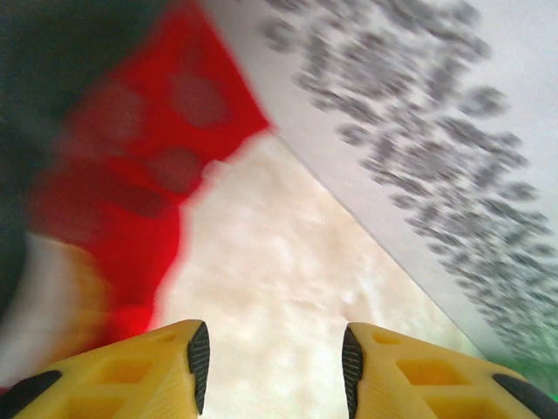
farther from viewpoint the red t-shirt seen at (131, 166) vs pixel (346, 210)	pixel (346, 210)
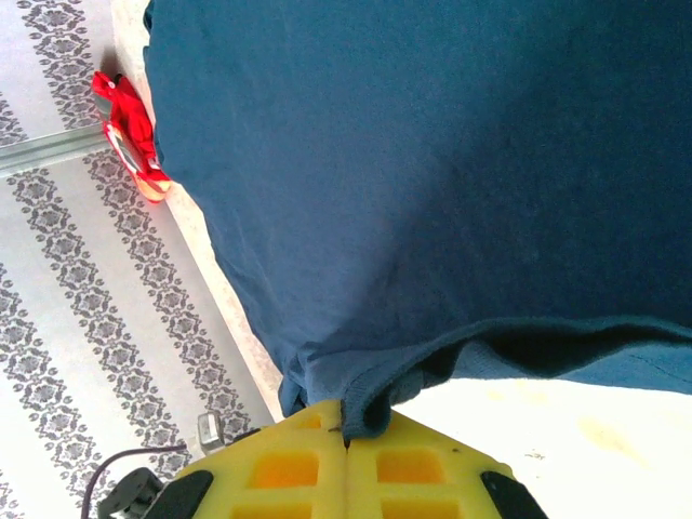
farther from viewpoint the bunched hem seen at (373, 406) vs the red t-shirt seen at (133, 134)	red t-shirt
